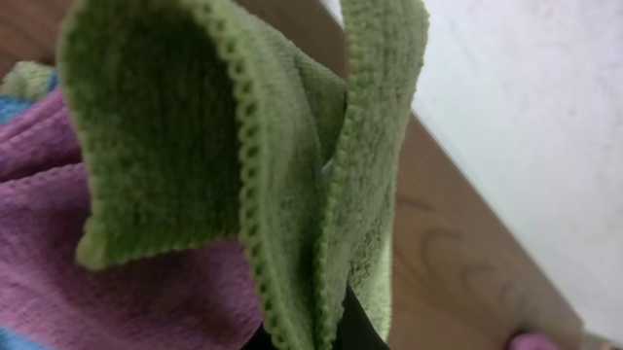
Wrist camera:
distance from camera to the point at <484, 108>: 33 cm
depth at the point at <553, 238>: 51 cm
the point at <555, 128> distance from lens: 32 cm
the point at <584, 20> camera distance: 22 cm
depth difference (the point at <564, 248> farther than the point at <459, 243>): 12 cm
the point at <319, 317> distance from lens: 7 cm
